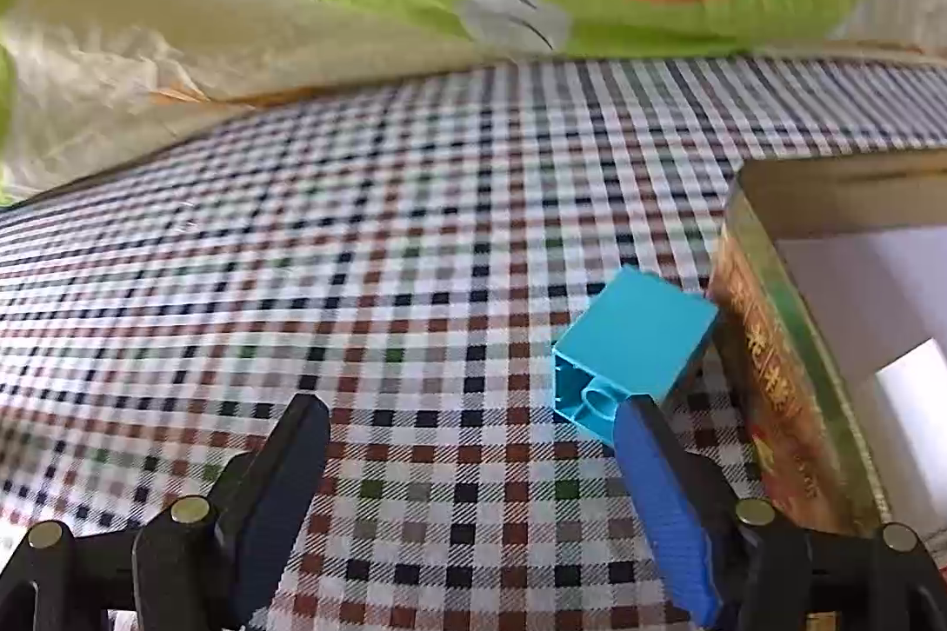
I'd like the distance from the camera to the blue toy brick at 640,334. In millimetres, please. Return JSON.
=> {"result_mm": 135}
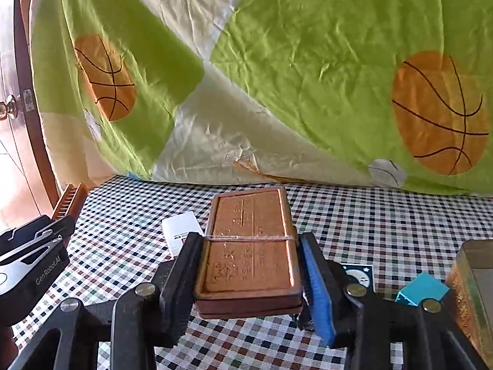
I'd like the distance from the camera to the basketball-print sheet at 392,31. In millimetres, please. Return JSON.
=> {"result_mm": 244}
